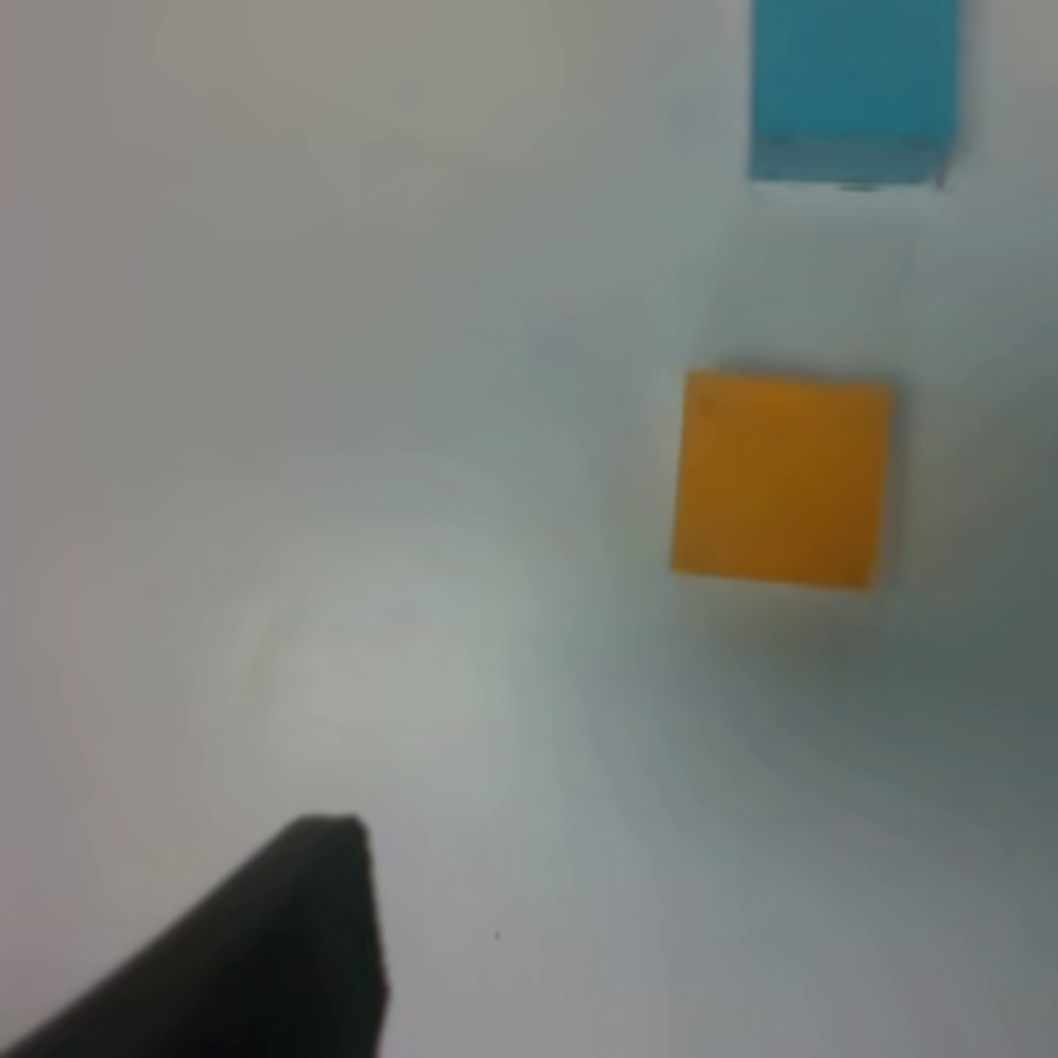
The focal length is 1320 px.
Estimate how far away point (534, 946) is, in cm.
29.5
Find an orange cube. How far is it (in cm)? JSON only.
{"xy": [781, 486], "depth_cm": 25.9}
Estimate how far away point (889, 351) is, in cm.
29.8
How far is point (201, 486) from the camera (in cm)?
29.6
